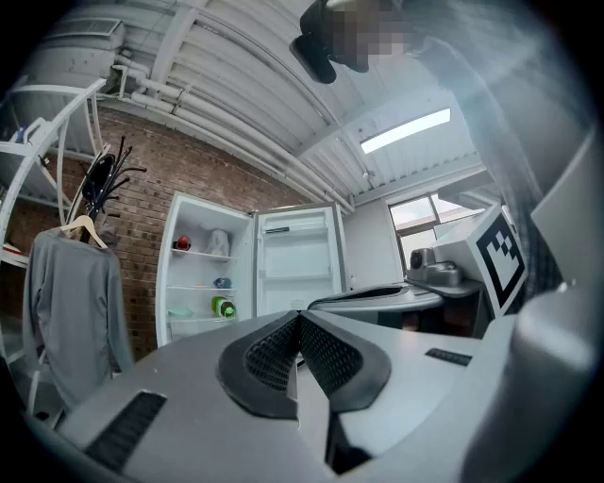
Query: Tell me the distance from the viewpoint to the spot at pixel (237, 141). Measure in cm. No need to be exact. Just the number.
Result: 129
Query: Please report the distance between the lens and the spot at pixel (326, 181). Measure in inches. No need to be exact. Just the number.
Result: 104
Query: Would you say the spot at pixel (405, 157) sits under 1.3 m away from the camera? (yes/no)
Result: no
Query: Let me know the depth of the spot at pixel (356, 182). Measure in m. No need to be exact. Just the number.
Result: 2.77
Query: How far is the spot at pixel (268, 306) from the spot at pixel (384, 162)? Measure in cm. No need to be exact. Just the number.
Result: 290
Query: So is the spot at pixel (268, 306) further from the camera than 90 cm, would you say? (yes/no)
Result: no
